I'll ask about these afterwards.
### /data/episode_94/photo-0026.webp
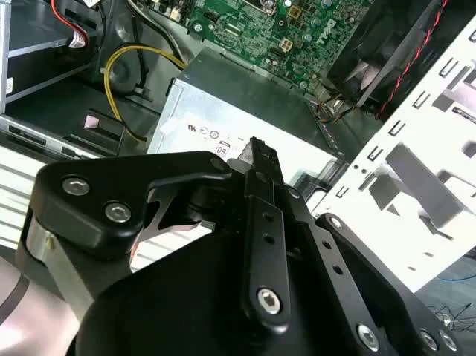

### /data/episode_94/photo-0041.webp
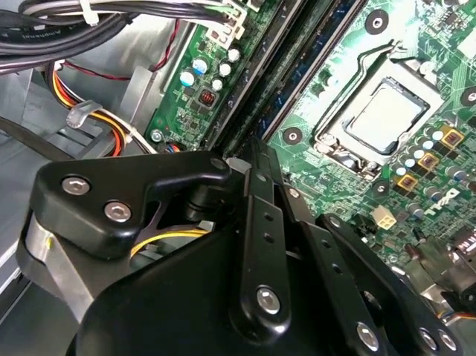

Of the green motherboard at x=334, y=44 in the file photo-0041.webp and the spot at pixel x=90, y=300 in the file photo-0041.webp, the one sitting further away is the green motherboard at x=334, y=44 in the file photo-0041.webp.
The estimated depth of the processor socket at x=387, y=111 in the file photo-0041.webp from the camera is 171 millimeters.
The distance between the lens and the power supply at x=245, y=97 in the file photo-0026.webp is 239 millimeters.
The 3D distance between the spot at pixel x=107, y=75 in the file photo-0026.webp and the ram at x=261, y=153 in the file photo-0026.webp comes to 200 millimeters.
